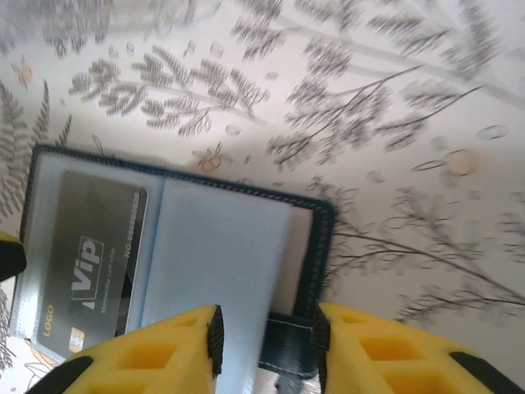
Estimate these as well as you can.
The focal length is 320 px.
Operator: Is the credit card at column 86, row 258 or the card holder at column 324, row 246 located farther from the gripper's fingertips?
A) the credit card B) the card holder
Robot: A
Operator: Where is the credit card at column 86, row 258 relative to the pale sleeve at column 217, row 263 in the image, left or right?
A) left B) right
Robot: A
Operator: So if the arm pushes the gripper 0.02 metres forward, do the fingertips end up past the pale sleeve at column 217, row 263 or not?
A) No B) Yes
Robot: A
